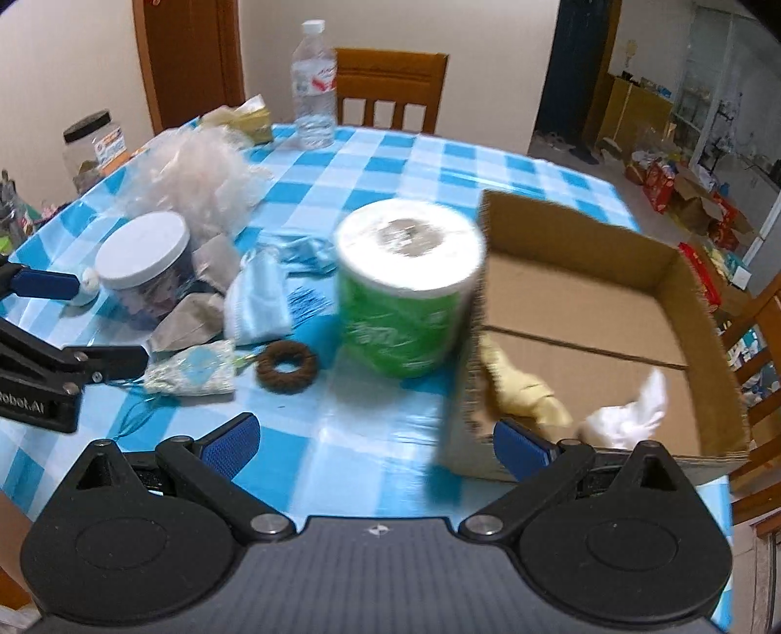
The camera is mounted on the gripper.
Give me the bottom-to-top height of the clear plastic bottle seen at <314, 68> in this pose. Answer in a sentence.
I'd say 20.1 centimeters.
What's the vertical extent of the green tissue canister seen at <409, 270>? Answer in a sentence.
It stands 9.8 centimeters high.
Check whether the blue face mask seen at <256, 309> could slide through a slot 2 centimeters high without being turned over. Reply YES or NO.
NO
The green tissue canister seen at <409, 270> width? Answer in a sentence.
It's about 8.5 centimeters across.
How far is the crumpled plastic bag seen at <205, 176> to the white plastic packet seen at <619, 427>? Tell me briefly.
Estimated: 41.4 centimeters.
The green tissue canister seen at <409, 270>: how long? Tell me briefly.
12.8 centimeters.
